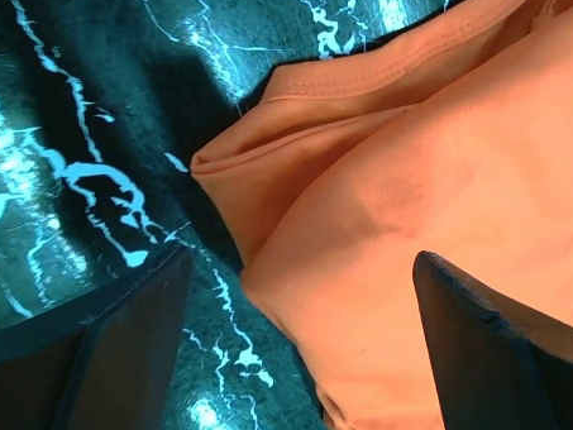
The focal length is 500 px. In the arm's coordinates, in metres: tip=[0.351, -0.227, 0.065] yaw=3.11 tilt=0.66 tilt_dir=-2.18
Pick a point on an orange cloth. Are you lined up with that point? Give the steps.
Orange cloth: at (523, 139)
Going straight down, the gripper lands at: (291, 253)
Error right in the image ≈ 0.098 m
Error up in the image ≈ 0.029 m
Image right, in the arm's axes = (cos(yaw), sin(yaw)) = (cos(3.11), sin(3.11)) = (-1.000, 0.032)
Image up, in the arm's axes = (-sin(yaw), cos(yaw)) = (-0.032, -1.000)
Move = error right · image right + error up · image up = 0.098 · (-1.000, 0.032) + 0.029 · (-0.032, -1.000) = (-0.099, -0.026) m
New position = tip + move = (0.351, -0.227) + (-0.099, -0.026) = (0.252, -0.253) m
Length of the move = √((-0.099)² + (-0.026)²) = 0.102 m
Lined up (within 0.02 m)? 0.102 ≥ 0.02, so no
